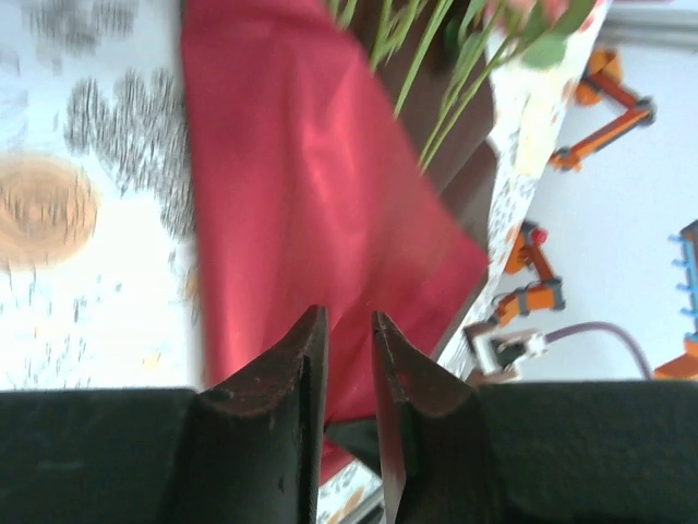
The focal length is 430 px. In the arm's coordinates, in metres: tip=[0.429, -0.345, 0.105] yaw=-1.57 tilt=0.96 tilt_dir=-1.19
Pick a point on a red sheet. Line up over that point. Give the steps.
Red sheet: pixel (269, 95)
Where the gripper would land: (198, 242)
Error right in the picture: about 0.043 m
Error up in the picture: about 0.059 m
Picture right, in the arm's axes = (cos(yaw), sin(yaw)) = (cos(-1.57), sin(-1.57)) = (0.001, -1.000)
Picture up, in the arm's axes = (-sin(yaw), cos(yaw)) = (1.000, 0.001)
Move = error right * picture right + error up * picture up = 0.043 * (0.001, -1.000) + 0.059 * (1.000, 0.001) = (0.059, -0.043) m
Goal = tip + move = (0.429, -0.345) + (0.059, -0.043) = (0.488, -0.388) m
Length of the move = sqrt(0.059^2 + (-0.043)^2) = 0.073 m
Lined up before the move (within 0.02 m)? 0.073 >= 0.02, so no
